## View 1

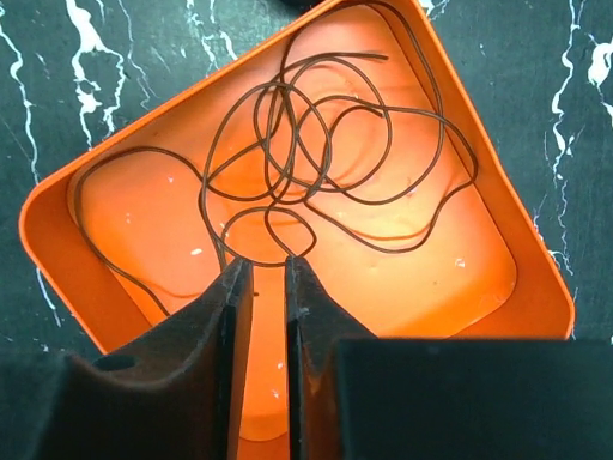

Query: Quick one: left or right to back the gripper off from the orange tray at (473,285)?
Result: Left.
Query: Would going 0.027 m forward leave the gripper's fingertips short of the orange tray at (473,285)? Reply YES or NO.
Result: YES.
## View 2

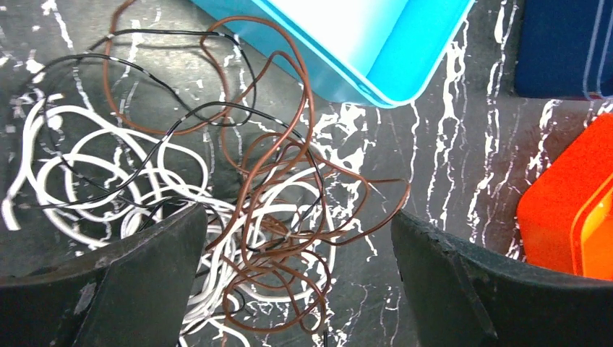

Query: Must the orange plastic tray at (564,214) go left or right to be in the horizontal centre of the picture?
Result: Left.
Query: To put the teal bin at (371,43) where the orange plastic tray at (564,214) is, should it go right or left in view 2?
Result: Right.
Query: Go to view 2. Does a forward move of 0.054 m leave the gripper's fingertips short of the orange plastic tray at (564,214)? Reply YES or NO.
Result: YES.
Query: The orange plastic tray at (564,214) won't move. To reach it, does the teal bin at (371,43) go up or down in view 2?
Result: Down.
